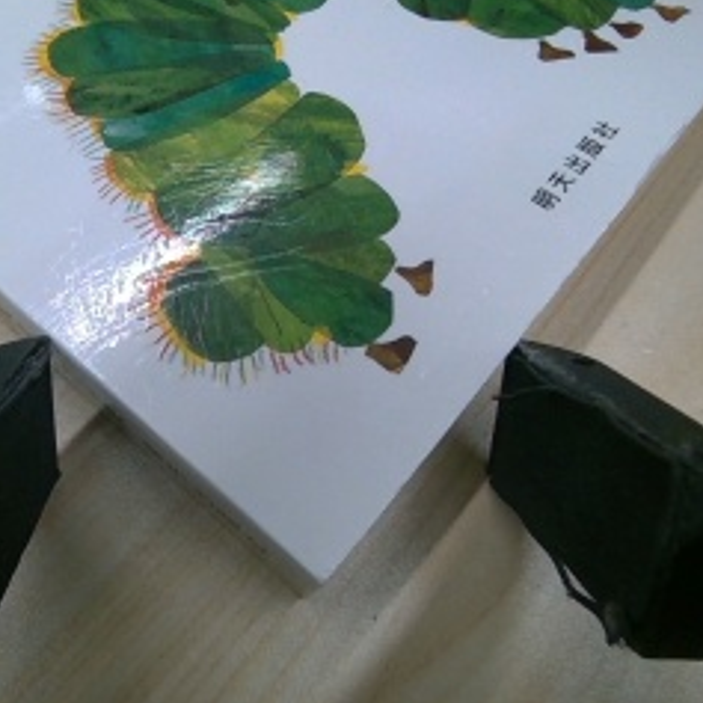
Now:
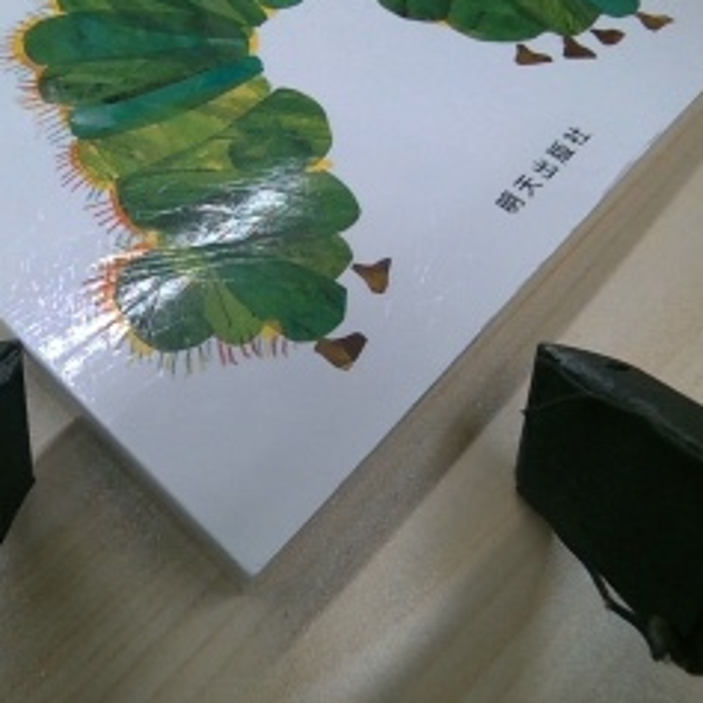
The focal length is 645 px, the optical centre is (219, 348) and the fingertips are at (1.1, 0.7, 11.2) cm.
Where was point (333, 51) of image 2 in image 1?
[359, 54]
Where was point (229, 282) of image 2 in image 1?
[275, 290]
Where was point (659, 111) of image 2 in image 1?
[683, 101]
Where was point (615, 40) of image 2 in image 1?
[635, 32]
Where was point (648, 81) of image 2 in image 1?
[669, 72]
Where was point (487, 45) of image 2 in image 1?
[510, 42]
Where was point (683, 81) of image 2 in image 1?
[701, 71]
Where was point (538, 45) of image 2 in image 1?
[559, 41]
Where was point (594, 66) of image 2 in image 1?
[617, 60]
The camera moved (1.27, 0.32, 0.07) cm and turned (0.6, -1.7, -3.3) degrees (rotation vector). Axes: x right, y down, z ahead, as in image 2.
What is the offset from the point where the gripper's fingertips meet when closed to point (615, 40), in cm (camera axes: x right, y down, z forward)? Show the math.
Same point in image 1: (635, 32)
Lens distortion: small
Without the rotation = (635, 32) rotated by (-0.6, 1.7, 3.3) degrees = (678, 59)
Shift in x = 678 - 615 = 63 px
Pixels from centre = 678 - 219 = 459 px
Depth = (focal length · move right - pixels from centre · move ahead) / shift = (645 · 1.27 - 459 · 0.07) / 63 = (819.15 - 32.13) / 63 = 787.02 / 63 = 12.5 cm
Right of the camera ≈ 7.8 cm
Down from the camera ≈ -6.1 cm
Offset = (right, down, depth) - fingertips = (7.8, -6.1, 12.5) - (1.1, 0.7, 11.2) = (6.7, -6.8, 1.3) cm
Is that point where the fingertips would close? no
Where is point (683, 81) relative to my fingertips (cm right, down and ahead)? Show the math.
Same point in image 1: (701, 71)
Lens distortion: small
Without the rotation = (701, 71) rotated by (-0.6, 1.7, 3.3) degrees = (745, 102)
Shift in x = 745 - 683 = 62 px
Pixels from centre = 745 - 219 = 526 px
Depth = (focal length · move right - pixels from centre · move ahead) / shift = (645 · 1.27 - 526 · 0.07) / 62 = (819.15 - 36.82) / 62 = 782.33 / 62 = 12.6 cm
Right of the camera ≈ 9.2 cm
Down from the camera ≈ -5.3 cm
Offset = (right, down, depth) - fingertips = (9.2, -5.3, 12.6) - (1.1, 0.7, 11.2) = (8.1, -6.0, 1.4) cm
Is that point where the fingertips would close? no
